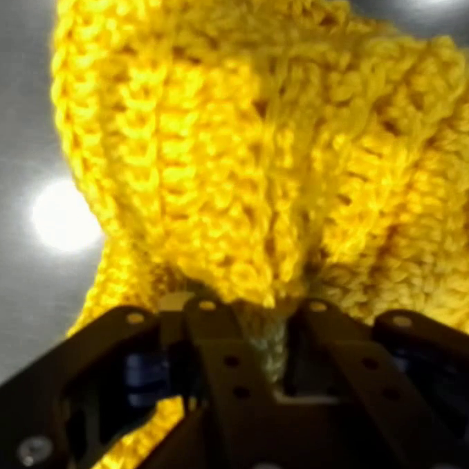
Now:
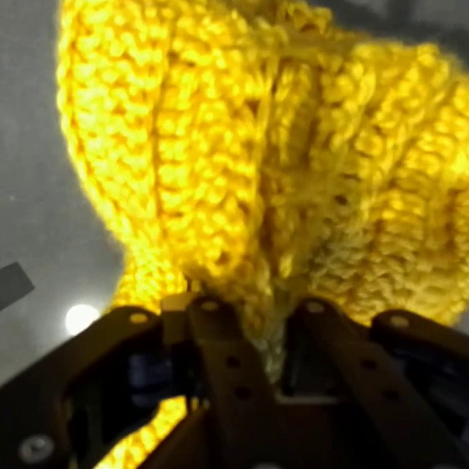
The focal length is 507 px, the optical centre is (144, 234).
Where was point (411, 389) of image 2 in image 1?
on the gripper
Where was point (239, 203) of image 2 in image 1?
moved
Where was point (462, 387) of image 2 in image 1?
on the gripper
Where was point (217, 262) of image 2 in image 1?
moved
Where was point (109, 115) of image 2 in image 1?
moved
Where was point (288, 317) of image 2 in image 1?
on the gripper
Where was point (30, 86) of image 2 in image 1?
out of view
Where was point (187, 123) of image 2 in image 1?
moved
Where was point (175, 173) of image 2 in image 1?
moved
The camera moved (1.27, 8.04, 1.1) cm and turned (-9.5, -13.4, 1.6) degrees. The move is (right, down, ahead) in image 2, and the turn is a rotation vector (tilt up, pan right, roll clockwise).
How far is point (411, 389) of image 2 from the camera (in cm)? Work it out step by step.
In image 1: it moves with the camera, so can't triangulate
Depth by eye ≈ 9.1 cm
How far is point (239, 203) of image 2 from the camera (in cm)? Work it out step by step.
In image 1: it moved, so can't triangulate
Depth by eye ≈ 13.0 cm
